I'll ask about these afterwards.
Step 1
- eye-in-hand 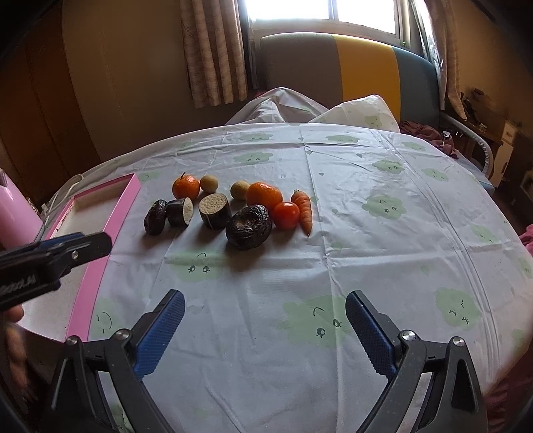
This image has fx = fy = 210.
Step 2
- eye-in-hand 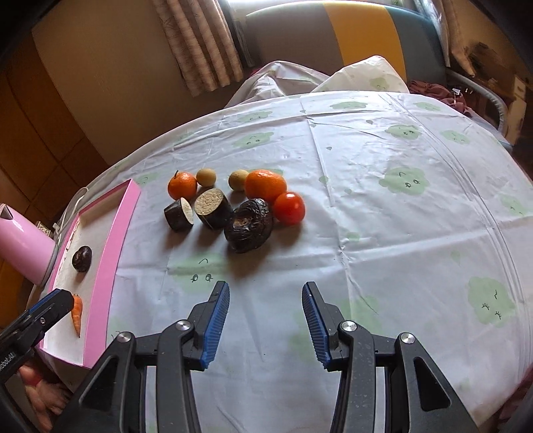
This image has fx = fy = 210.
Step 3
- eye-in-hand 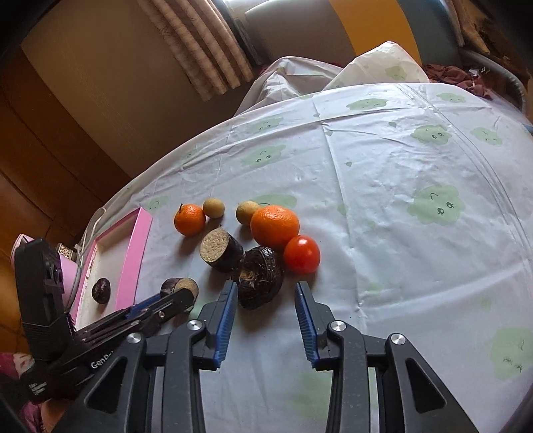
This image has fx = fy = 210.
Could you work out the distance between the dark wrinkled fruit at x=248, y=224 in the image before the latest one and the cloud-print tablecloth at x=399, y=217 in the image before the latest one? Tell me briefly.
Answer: Just about 135 millimetres.
